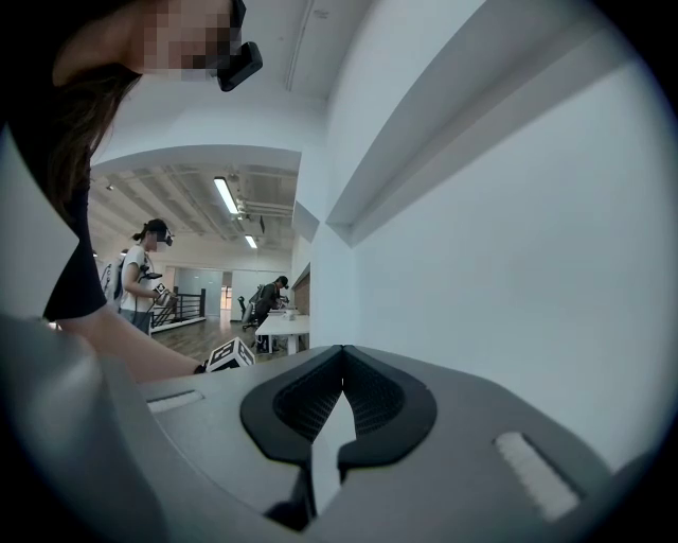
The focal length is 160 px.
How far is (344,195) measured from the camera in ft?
2.093

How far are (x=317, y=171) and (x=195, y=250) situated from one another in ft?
19.577

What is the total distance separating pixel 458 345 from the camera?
0.981ft

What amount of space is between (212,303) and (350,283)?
242.00 inches

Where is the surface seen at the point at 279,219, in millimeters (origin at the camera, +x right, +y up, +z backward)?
(-1512, 1202, -3649)

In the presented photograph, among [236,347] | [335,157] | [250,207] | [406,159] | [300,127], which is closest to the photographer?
[236,347]

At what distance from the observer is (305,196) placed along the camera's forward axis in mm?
882

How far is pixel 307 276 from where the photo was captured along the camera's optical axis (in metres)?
2.512

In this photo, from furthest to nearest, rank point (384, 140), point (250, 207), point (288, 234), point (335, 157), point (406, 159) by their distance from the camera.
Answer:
point (288, 234) > point (250, 207) > point (335, 157) > point (406, 159) > point (384, 140)

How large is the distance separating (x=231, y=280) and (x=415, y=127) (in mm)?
6159

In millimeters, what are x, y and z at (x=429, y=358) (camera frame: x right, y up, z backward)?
(239, -246, -371)

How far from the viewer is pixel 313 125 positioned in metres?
1.077

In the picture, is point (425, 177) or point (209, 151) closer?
point (425, 177)

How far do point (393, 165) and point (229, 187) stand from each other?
107.78 inches

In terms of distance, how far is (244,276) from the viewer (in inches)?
189.36

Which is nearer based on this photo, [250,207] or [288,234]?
[250,207]

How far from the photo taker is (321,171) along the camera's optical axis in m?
0.957

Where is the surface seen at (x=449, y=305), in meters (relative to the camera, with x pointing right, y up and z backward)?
(0.257, -0.089, -0.334)

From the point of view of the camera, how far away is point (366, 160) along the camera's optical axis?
0.450m

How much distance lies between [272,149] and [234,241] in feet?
16.618

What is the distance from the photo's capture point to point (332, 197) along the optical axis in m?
0.762

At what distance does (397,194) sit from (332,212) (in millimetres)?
354
